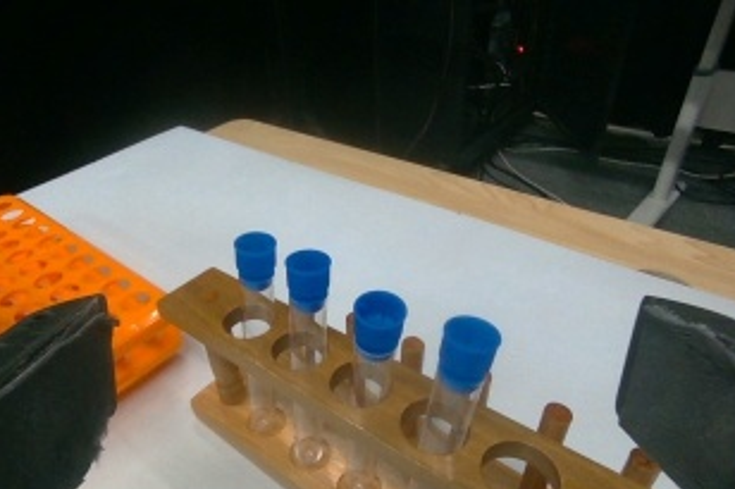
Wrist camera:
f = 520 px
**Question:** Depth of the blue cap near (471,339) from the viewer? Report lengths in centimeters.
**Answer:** 15.0

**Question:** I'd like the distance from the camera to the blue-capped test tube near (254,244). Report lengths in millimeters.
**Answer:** 198

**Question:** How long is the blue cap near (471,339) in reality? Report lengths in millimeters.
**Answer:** 21

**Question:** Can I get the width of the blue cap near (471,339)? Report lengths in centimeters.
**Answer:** 1.4

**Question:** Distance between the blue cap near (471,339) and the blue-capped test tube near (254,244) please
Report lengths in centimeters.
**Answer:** 8.9

